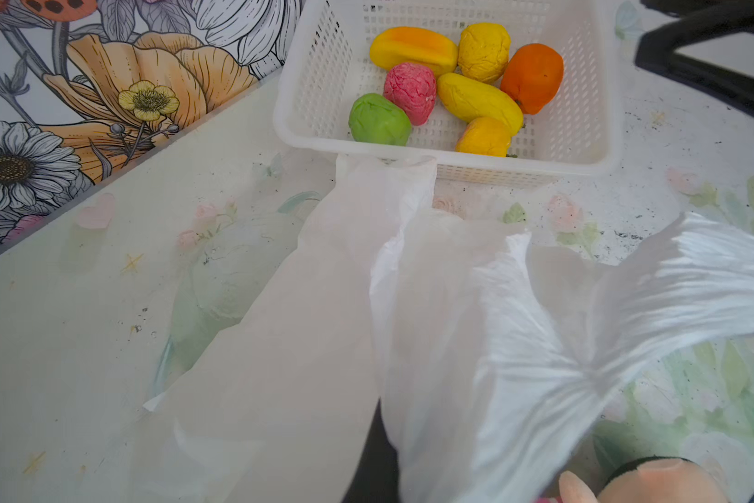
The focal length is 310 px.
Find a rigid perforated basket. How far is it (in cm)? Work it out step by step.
Location: (307, 71)
Edges: (285, 62), (623, 86)
Size in the image = sqrt((623 - 285)^2 + (86 - 62)^2) = 339 px
True size ≈ 36.2 cm
Distance = focal length * true size / size in the image = 310 * 36.2 / 339 = 33.1 cm
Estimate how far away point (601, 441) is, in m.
0.30
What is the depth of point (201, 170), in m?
0.43
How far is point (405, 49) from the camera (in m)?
0.42
